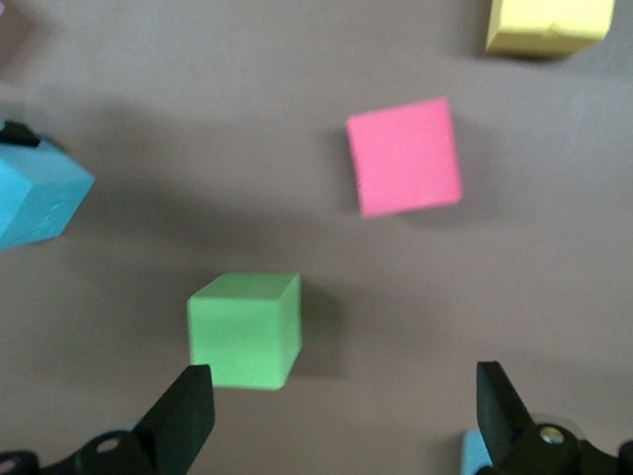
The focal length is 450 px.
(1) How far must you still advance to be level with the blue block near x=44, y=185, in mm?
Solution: 149 millimetres
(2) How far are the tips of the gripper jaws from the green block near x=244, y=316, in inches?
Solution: 5.3 inches
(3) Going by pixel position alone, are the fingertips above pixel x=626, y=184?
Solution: No
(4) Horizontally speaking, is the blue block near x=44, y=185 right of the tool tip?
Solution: No
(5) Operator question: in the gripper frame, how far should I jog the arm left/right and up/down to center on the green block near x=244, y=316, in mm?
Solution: Left 69 millimetres; down 23 millimetres
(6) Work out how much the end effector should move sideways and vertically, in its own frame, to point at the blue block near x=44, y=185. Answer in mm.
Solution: Left 212 millimetres; up 56 millimetres
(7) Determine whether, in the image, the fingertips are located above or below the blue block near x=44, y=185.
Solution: Below
